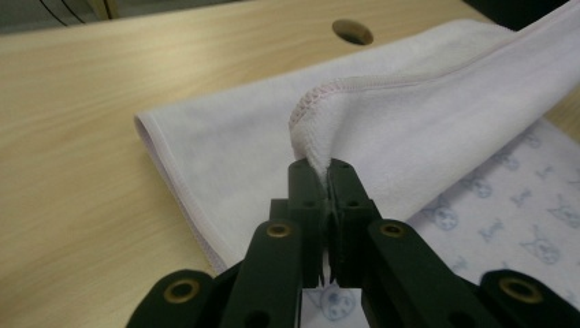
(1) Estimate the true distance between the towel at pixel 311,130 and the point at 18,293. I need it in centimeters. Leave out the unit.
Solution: 15.8
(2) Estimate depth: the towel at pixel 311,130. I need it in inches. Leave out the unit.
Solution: 4.7
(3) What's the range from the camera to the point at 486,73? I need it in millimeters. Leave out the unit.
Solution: 196
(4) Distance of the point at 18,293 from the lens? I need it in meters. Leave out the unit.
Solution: 0.141
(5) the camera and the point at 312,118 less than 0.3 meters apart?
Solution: Yes
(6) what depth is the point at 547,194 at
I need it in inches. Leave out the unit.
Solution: 9.8
